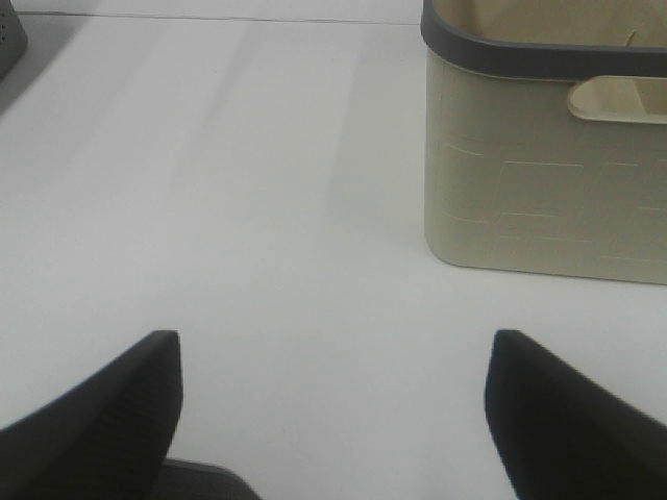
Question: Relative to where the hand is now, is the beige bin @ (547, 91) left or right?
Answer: right

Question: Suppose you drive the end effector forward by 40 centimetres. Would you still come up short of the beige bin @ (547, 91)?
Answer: no

